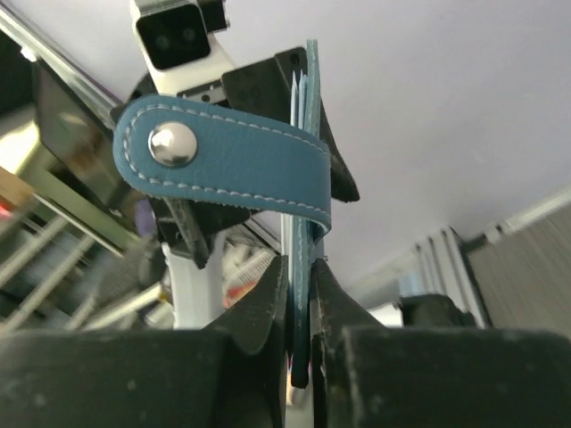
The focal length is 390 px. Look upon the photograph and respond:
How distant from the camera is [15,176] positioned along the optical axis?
3.74 meters

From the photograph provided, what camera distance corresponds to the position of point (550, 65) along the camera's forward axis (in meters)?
0.56

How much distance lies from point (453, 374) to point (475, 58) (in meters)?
0.66

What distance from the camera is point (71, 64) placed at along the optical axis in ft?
2.16

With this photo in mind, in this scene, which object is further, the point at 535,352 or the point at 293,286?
the point at 293,286

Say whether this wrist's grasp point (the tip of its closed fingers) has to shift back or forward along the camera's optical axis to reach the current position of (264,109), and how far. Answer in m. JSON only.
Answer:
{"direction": "forward", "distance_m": 0.116}

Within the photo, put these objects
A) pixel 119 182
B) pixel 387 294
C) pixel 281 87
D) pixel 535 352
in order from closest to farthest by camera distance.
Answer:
pixel 535 352 → pixel 281 87 → pixel 119 182 → pixel 387 294

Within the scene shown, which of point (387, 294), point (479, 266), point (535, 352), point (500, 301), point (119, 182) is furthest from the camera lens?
point (387, 294)

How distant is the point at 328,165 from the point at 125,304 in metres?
0.68

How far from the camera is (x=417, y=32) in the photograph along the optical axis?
0.56 metres

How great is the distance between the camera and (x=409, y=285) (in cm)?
71.4

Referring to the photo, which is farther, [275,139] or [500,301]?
[500,301]

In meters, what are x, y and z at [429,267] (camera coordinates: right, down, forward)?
(0.269, 0.100, 0.703)

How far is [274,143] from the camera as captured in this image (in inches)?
3.79

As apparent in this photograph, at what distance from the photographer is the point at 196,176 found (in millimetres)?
91

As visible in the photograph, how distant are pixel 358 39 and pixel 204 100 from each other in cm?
40.1

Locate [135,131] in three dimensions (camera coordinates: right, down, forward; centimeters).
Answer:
(-3.4, -1.9, 8.8)

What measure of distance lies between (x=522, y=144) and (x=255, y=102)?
56.9cm

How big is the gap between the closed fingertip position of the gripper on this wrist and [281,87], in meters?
0.16

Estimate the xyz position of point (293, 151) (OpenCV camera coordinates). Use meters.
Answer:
(0.002, -0.016, 0.098)

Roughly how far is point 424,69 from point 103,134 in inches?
19.38

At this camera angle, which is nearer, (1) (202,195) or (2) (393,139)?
(1) (202,195)

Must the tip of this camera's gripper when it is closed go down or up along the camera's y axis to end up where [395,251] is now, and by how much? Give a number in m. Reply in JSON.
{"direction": "down", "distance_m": 0.058}

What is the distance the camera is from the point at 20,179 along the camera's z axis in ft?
12.30

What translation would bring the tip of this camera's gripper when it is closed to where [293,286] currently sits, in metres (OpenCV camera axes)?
(-0.003, 0.001, -0.038)

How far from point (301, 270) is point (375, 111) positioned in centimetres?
57.6

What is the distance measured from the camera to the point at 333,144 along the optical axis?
22.7 centimetres
